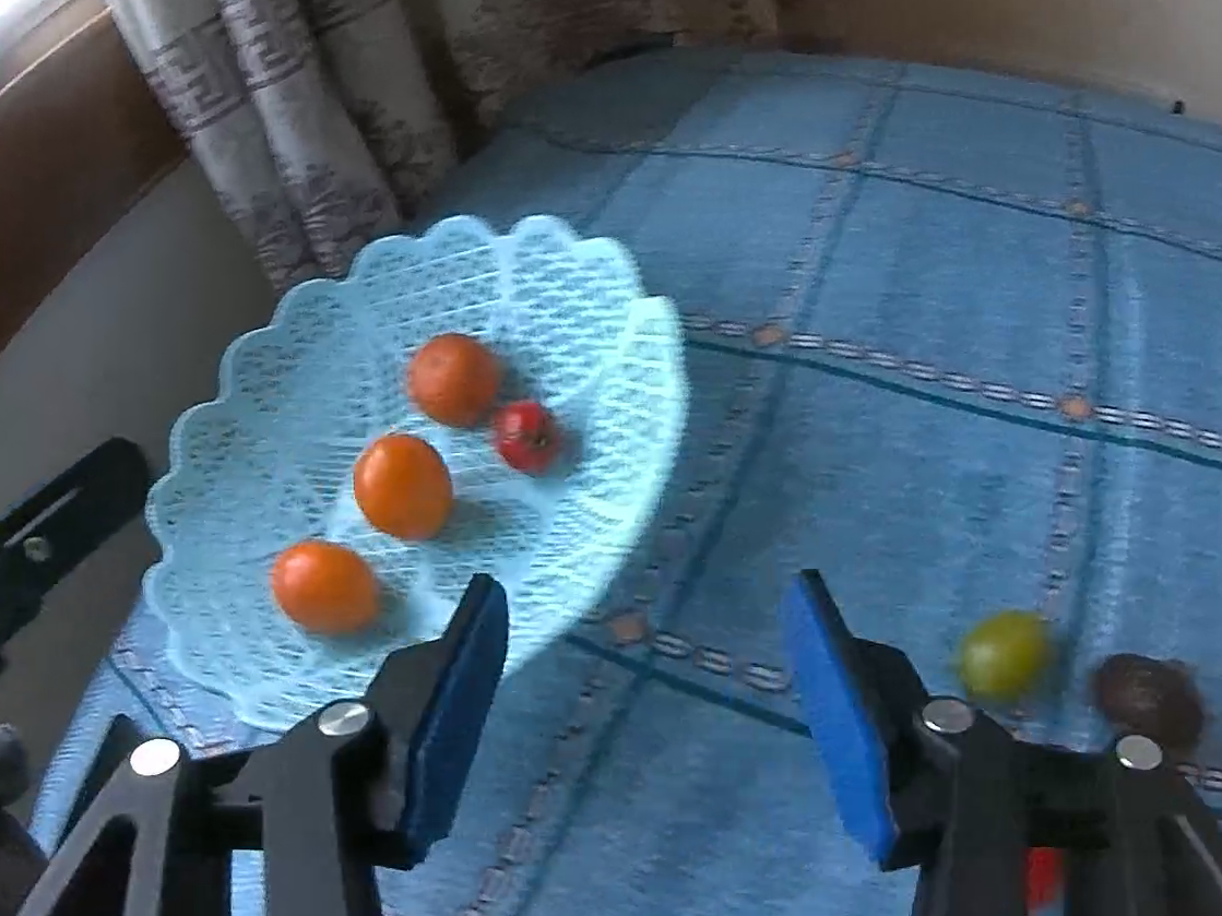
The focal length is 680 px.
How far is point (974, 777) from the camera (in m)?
0.06
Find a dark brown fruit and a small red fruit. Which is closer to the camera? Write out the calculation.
Dark brown fruit: at (1147, 698), depth ~ 12.9 cm
Small red fruit: at (528, 436), depth ~ 24.0 cm
Compare the depths: 12.9 < 24.0
Closer to the camera: dark brown fruit
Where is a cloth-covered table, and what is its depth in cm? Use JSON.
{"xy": [1035, 308], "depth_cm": 25.0}
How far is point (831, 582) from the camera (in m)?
0.21
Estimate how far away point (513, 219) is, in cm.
35.5
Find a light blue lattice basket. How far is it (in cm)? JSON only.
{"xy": [260, 373], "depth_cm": 27.0}
